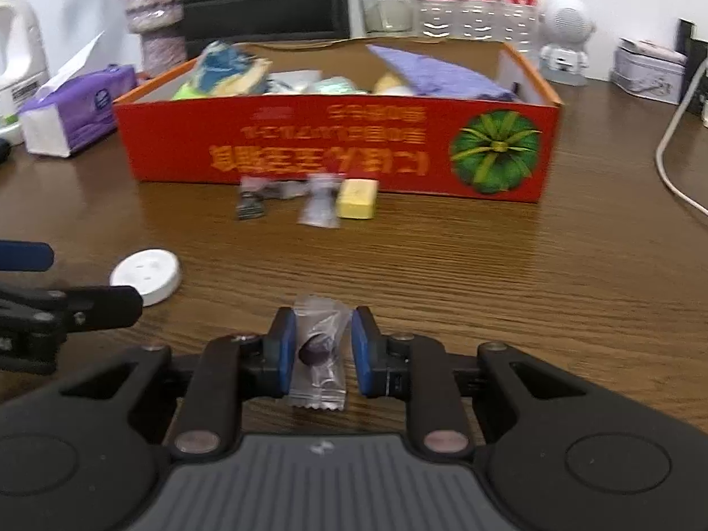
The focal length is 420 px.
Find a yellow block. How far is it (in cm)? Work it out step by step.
Location: (357, 194)
Opposite edges: (338, 198), (376, 200)
Size in the image = √((376 − 338)² + (200 − 198)²) = 38 px
Physical size ≈ 2.4 cm
Depth = focal length × physical size ÷ size in the image = 420 × 2.4 ÷ 38 = 26.5 cm
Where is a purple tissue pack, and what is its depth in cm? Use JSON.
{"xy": [61, 121], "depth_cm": 38.8}
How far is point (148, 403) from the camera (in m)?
0.07
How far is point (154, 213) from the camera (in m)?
0.29
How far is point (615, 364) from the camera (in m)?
0.15
